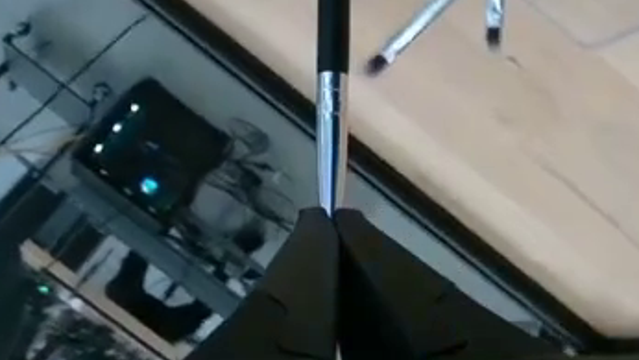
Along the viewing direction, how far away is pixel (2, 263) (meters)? 2.609 meters.
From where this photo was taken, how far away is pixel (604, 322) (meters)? 0.524 meters.
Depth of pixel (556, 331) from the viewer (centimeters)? 53.6 centimeters.
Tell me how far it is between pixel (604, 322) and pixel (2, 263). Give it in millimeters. 2675 millimeters.
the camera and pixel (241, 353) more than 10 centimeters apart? No.
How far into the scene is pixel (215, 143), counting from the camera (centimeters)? 257.7 centimeters.
